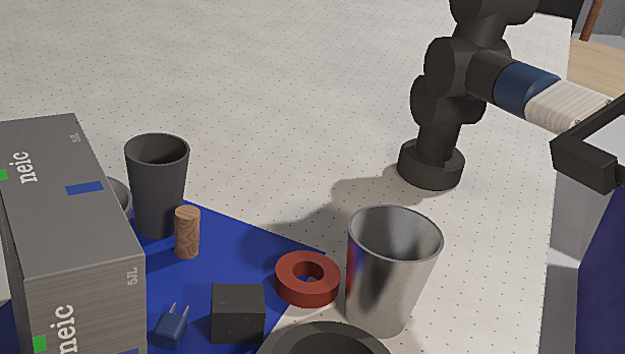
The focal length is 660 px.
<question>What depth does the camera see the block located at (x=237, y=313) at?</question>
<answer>22.1 inches</answer>
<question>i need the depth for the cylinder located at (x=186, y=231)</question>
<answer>25.6 inches</answer>
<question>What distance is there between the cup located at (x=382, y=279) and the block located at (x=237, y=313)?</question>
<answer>5.0 inches</answer>
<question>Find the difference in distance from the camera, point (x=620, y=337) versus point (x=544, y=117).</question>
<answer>25.6 inches</answer>
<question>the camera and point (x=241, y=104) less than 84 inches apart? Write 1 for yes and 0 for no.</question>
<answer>1</answer>
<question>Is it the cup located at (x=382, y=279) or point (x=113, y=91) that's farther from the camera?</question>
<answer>point (x=113, y=91)</answer>
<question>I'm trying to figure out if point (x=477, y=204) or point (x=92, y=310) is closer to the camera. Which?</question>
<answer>point (x=92, y=310)</answer>
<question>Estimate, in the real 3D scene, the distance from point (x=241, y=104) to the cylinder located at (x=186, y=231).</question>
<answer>14.5 inches</answer>
